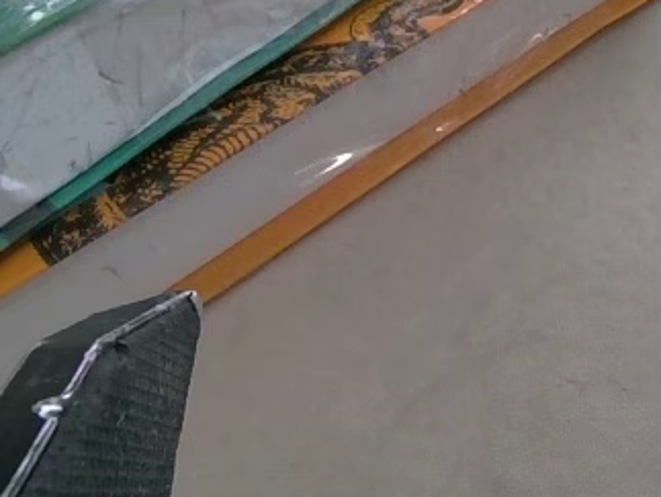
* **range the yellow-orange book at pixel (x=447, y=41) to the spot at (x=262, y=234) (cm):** 6.2
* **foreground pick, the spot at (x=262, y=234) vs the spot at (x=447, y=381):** spot at (x=447, y=381)
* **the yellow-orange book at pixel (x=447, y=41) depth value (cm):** 18.6
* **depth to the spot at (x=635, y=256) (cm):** 16.1
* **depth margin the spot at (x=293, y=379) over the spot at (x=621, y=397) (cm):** 2.4
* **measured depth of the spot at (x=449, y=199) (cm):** 18.7
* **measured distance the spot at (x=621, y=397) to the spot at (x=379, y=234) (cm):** 6.8
